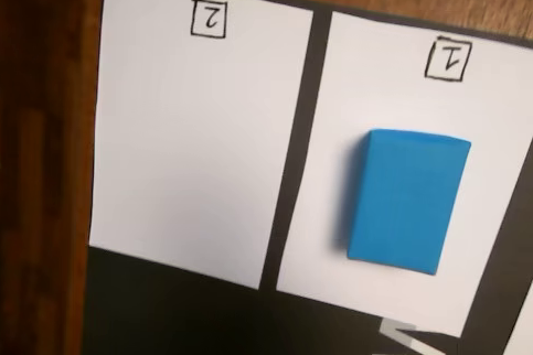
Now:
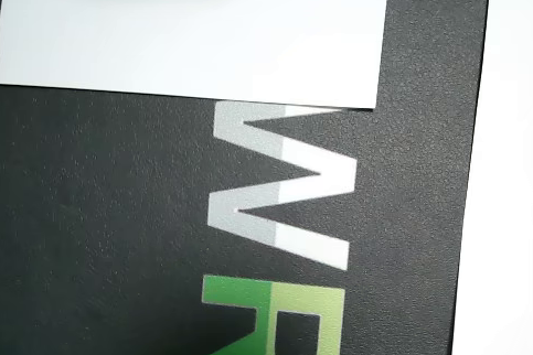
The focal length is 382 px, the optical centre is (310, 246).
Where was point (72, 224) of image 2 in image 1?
out of view
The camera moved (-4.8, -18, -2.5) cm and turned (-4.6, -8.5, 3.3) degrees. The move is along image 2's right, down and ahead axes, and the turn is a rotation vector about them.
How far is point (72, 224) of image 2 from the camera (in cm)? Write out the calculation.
Match in image 1: out of view, so can't triangulate
Estimated depth ≈ 11.9 cm
